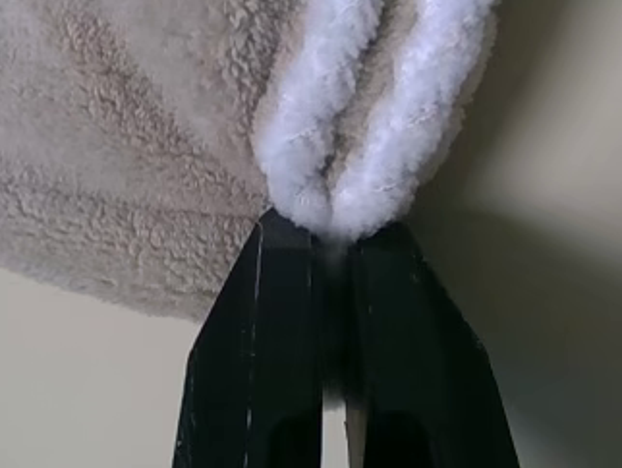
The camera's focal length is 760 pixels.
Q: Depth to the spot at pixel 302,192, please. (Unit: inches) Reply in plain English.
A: Along the camera's viewing axis, the spot at pixel 302,192 is 4.4 inches out.
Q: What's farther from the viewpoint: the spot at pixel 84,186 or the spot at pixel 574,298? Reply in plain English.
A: Of the spot at pixel 84,186 and the spot at pixel 574,298, the more distant from the viewpoint is the spot at pixel 84,186.
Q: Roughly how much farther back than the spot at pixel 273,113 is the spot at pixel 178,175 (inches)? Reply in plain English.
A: The depth gap between the spot at pixel 273,113 and the farther spot at pixel 178,175 is 1.0 inches.
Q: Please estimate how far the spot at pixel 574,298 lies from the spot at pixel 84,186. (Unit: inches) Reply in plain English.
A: The spot at pixel 574,298 and the spot at pixel 84,186 are 3.6 inches apart.
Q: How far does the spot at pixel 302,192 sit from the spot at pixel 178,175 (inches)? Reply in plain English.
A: Taking depth into account, the spot at pixel 178,175 and the spot at pixel 302,192 are 1.4 inches apart.
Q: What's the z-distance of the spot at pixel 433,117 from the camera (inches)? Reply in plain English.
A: Relative to the camera, the spot at pixel 433,117 sits at a depth of 4.1 inches.
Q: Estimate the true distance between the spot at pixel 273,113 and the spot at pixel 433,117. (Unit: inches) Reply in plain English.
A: The spot at pixel 273,113 and the spot at pixel 433,117 sit about 0.9 inches from each other.
